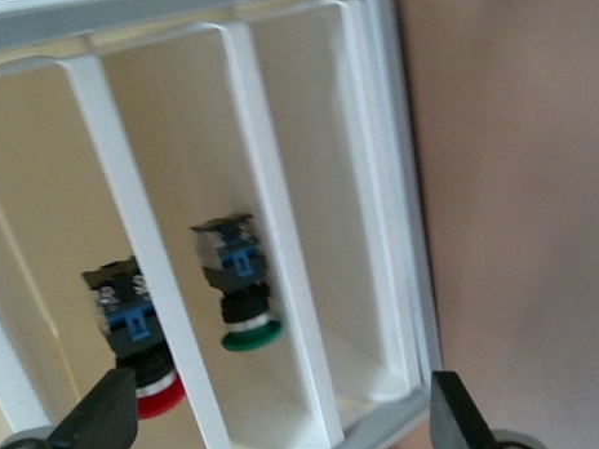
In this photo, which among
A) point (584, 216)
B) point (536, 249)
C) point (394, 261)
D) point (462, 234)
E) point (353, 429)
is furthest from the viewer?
point (353, 429)

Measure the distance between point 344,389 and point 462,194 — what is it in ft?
0.55

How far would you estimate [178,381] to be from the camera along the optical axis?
27.1 centimetres

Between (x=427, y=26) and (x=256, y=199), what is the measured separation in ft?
0.41

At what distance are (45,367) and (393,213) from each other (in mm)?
197

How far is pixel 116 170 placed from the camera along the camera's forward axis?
20.2cm

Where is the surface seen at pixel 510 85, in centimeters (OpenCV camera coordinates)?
(9.6, -6.3, 22.1)

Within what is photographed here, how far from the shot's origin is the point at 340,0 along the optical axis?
245 mm

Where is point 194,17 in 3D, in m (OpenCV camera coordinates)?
(-0.045, -0.089, 0.213)

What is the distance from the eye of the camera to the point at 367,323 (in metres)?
0.36

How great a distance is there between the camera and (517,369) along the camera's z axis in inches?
10.93

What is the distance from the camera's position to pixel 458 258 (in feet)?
0.94

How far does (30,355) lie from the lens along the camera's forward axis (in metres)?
0.21

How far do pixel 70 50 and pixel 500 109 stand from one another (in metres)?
0.18

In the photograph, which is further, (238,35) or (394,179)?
(394,179)

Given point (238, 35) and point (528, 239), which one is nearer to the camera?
point (238, 35)

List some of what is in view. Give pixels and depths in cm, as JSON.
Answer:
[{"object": "button", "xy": [140, 346], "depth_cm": 25.3}]

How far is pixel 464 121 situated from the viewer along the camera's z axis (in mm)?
250
